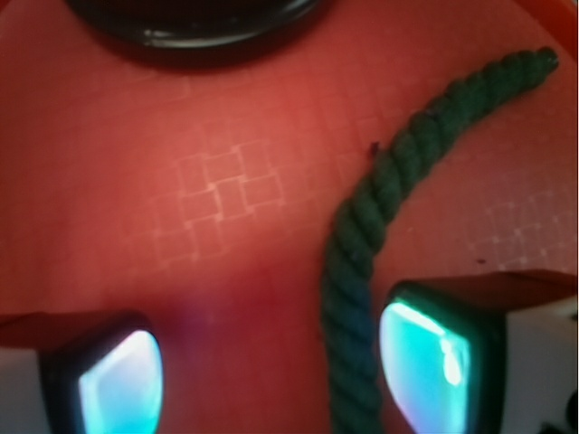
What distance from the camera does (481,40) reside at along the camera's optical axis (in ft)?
0.29

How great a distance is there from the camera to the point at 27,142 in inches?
3.09

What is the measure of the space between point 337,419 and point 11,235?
0.10 m

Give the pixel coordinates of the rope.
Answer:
(362, 261)

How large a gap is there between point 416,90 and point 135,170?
84mm

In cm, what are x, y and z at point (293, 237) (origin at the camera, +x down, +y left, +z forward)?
(0.4, -0.5, 8.0)

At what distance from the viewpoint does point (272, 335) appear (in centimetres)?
7.8

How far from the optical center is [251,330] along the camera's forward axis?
0.08 metres

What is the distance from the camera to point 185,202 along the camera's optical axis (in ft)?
0.26

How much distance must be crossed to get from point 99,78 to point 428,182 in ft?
0.32

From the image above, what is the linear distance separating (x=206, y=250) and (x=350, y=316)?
0.04 m

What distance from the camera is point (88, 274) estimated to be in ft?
0.25

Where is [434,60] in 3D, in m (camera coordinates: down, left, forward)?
(-0.049, -0.049, 0.087)

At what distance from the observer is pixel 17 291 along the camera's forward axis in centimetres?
7.5

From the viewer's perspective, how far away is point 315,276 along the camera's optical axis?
0.08 m
